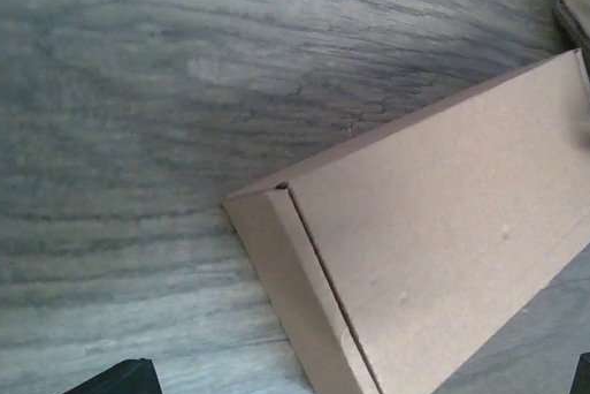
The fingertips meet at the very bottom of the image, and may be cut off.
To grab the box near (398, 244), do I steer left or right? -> right
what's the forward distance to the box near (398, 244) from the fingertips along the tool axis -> 0.064 metres
